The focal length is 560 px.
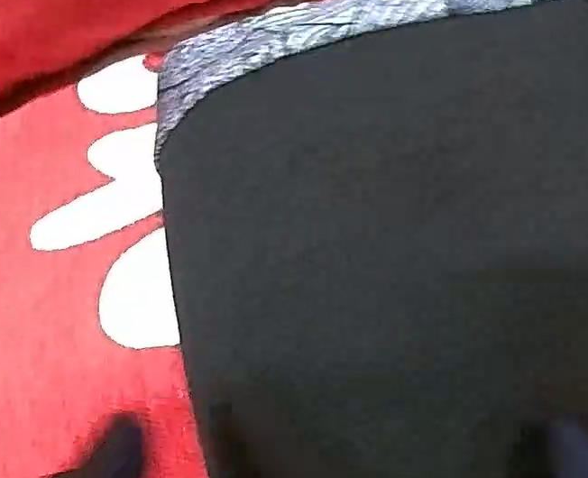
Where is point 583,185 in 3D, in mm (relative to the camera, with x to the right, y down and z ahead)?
(75, -15, 132)

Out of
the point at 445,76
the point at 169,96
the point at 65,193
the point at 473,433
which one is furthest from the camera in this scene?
the point at 65,193

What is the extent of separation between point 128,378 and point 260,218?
0.106 meters

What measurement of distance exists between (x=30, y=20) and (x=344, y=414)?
9.07 inches

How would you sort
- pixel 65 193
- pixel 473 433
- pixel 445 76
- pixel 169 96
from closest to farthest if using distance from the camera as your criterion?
1. pixel 473 433
2. pixel 445 76
3. pixel 169 96
4. pixel 65 193

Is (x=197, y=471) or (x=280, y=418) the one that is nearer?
(x=280, y=418)

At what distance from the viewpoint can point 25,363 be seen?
23.8 centimetres

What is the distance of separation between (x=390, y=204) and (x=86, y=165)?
185mm

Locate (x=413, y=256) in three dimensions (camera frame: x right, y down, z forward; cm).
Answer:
(3.0, 0.4, 13.9)

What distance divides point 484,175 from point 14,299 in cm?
22.6

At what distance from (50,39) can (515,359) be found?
25.7cm

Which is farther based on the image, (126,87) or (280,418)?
(126,87)

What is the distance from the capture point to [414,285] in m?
0.137

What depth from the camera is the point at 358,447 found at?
128 millimetres

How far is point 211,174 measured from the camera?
16.8 centimetres

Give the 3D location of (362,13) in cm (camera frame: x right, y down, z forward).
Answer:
(2.1, -7.4, 17.3)

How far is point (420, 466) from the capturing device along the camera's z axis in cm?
12.2

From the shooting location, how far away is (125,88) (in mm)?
281

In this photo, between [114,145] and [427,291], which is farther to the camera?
[114,145]

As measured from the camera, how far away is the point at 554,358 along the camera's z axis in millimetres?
121

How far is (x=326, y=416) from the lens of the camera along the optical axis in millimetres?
133

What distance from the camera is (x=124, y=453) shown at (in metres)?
0.101
